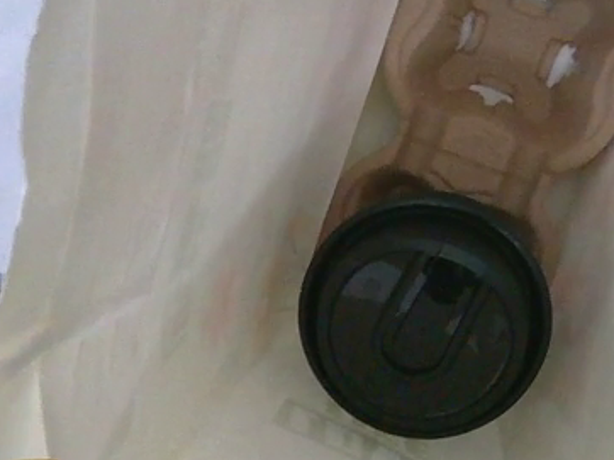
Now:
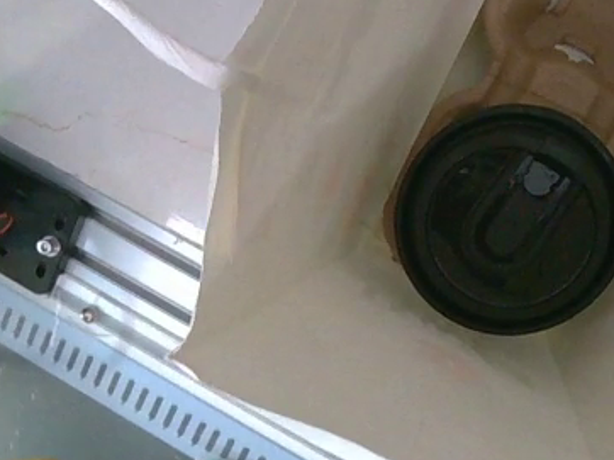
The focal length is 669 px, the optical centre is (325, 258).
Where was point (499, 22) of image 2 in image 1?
[401, 77]
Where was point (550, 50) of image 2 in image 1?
[465, 92]
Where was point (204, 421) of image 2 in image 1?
out of view
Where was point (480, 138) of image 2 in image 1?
[376, 240]
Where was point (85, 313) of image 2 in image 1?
hidden
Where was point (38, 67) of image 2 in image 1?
out of view
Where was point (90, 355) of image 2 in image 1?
hidden
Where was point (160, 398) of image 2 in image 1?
out of view
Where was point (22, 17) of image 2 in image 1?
out of view
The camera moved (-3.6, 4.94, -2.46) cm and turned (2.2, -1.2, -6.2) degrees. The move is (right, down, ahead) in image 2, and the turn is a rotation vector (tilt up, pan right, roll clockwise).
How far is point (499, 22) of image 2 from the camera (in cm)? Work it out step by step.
Same point in image 1: (401, 77)
Lens distortion: small
Corrected for the turn = (401, 77) rotated by (-2.2, 1.2, 6.2) degrees = (432, 114)
Parallax in y = 114 - 22 = 92 px
Pixels from centre = 114 - 258 = -144 px
Depth = (focal length * move down - pixels from centre * move ahead) / parallax = (669 * 4.94 - (-144) * (-2.46)) / 92 = (3304.86 - 354.24) / 92 = 2950.62 / 92 = 32.1 cm
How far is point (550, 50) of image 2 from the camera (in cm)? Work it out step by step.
Same point in image 1: (465, 92)
Lens distortion: small
Corrected for the turn = (465, 92) rotated by (-2.2, 1.2, 6.2) degrees = (494, 135)
Parallax in y = 135 - 50 = 85 px
Pixels from centre = 135 - 258 = -123 px
Depth = (focal length * move down - pixels from centre * move ahead) / parallax = (669 * 4.94 - (-123) * (-2.46)) / 85 = (3304.86 - 302.58) / 85 = 3002.28 / 85 = 35.3 cm
